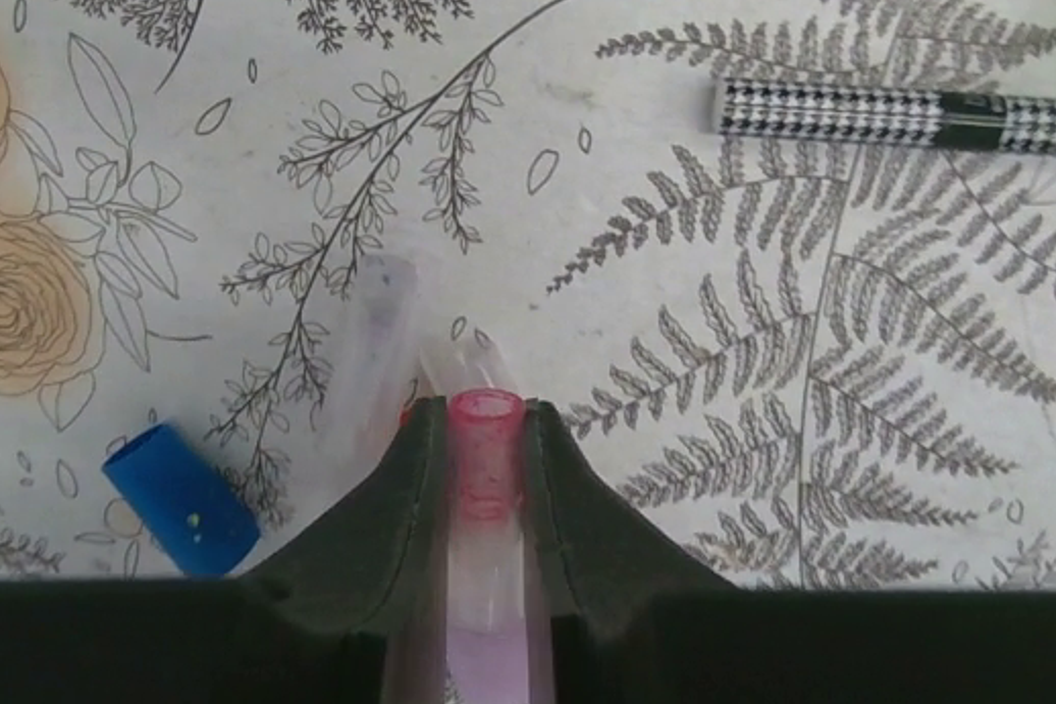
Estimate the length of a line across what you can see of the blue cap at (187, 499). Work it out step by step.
Physical span ~ 1.6 cm
Endpoints: (150, 530), (218, 475)
Apparent span = sqrt((218 - 150)**2 + (530 - 475)**2) = 87 px
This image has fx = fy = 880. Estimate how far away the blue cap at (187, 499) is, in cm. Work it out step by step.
Distance = focal length * physical span / apparent span = 880 * 1.6 / 87 = 16.2 cm
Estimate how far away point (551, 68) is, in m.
0.150
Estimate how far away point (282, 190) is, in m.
0.160
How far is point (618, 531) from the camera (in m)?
0.089
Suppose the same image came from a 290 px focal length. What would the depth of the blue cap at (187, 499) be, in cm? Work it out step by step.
Distance = focal length * physical span / apparent span = 290 * 1.6 / 87 = 5.3 cm
